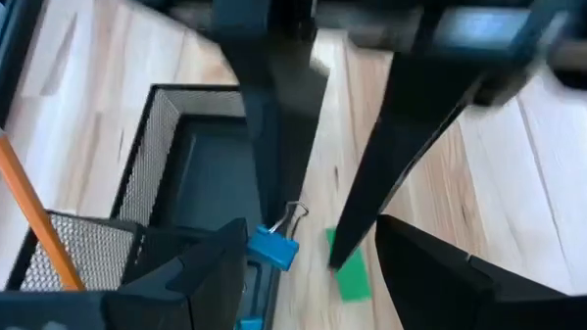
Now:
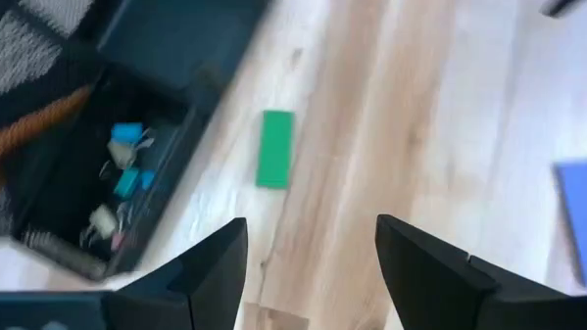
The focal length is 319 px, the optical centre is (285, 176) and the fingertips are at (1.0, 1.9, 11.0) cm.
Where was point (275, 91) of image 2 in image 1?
[329, 210]
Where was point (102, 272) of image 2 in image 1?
out of view
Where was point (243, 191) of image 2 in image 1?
[332, 309]
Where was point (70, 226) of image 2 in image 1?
out of view
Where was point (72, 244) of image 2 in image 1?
out of view
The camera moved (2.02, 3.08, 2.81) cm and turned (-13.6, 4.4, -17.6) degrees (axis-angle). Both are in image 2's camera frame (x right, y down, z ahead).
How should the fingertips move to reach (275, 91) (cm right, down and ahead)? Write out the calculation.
Match in image 1: (329, 210)
Lens distortion: small
Without the rotation = (329, 210) rotated by (13.6, -4.4, 17.6) degrees = (304, 143)
Shift in y = 143 - 91 = 52 px
Pixels from centre = 143 - 176 = -33 px
Depth = (focal length · move down - pixels from centre · move ahead) / shift = (319 · 3.08 - (-33) · 2.81) / 52 = (982.52 - (-92.73)) / 52 = 1075.25 / 52 = 20.7 cm
Right of the camera = (x - centre x) · depth / focal length = (275 - 285) · 20.7 / 319 = -0.6 cm
Down from the camera = (y - centre y) · depth / focal length = (91 - 176) · 20.7 / 319 = -5.5 cm
From the fingertips = (right, down, depth) - fingertips = (-0.6, -5.5, 20.7) - (1.0, 1.9, 11.0) = (-1.6, -7.4, 9.7) cm
Is that point where the fingertips would close? no
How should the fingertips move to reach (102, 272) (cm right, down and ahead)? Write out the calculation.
Match in image 1: out of view, so can't triangulate
Depth by eye ≈ 15.9 cm
Right of the camera = (x - centre x) · depth / focal length = (102 - 285) · 15.9 / 319 = -9.1 cm
Down from the camera = (y - centre y) · depth / focal length = (272 - 176) · 15.9 / 319 = 4.8 cm
From the fingertips = (right, down, depth) - fingertips = (-9.1, 4.8, 15.9) - (1.0, 1.9, 11.0) = (-10.1, 2.9, 4.9) cm
Is that point where the fingertips would close? no
